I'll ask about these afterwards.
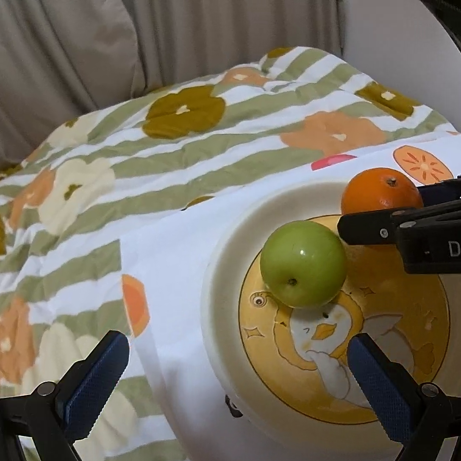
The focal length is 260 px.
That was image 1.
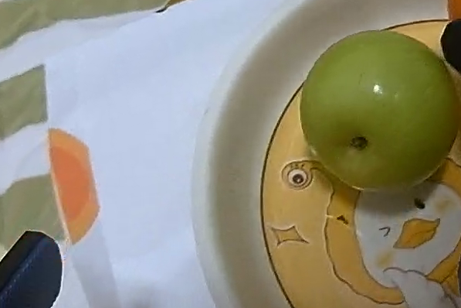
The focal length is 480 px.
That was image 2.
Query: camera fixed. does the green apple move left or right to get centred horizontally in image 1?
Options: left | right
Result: left
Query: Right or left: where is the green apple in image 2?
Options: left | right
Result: right
